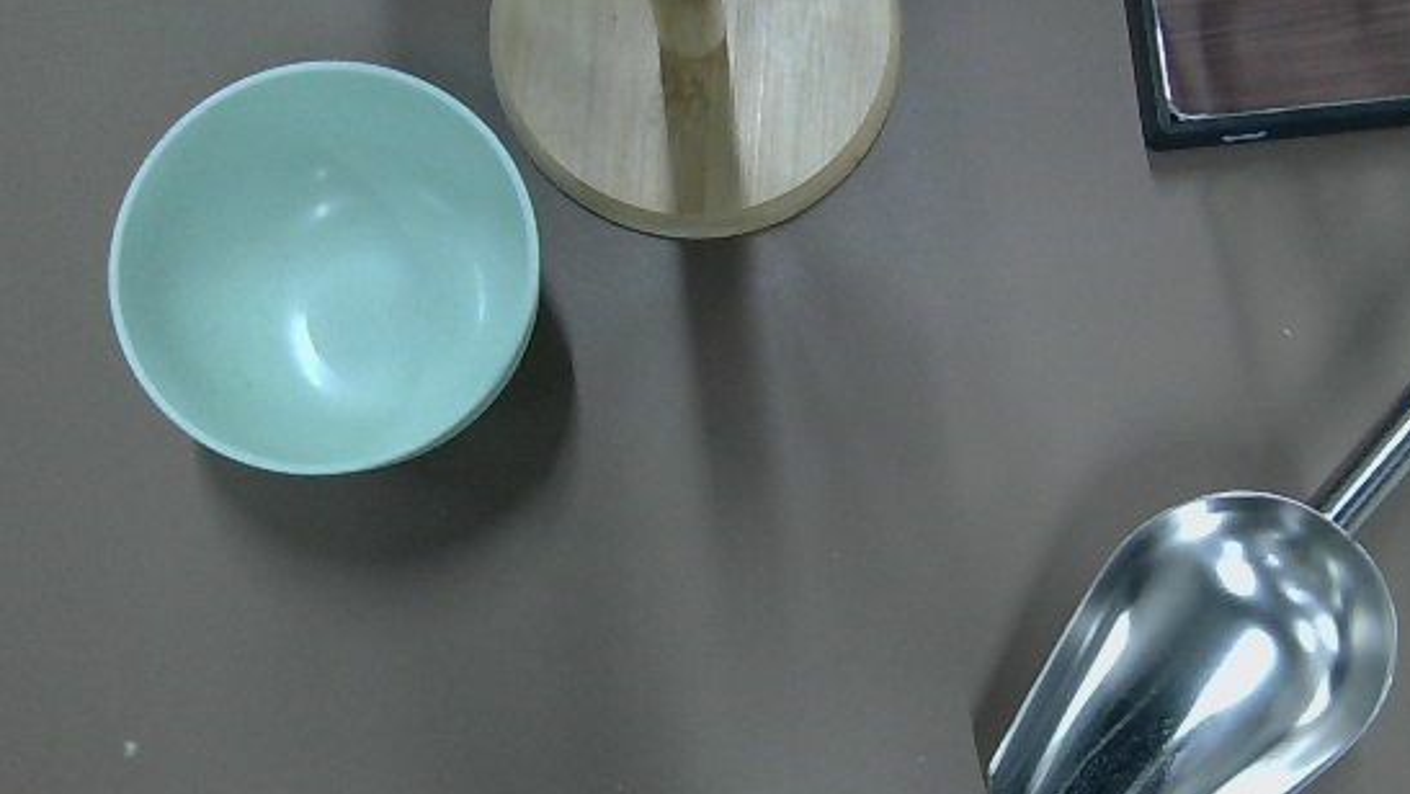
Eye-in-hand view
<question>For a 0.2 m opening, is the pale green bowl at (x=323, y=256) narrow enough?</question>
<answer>yes</answer>
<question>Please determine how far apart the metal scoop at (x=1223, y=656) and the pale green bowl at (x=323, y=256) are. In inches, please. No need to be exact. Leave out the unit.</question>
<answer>13</answer>
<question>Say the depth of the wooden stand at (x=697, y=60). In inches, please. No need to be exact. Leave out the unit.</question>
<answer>17</answer>
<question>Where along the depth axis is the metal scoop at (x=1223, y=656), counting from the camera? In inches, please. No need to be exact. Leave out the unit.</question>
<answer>16</answer>
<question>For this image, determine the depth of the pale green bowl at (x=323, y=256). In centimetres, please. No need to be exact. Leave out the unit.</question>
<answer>42</answer>
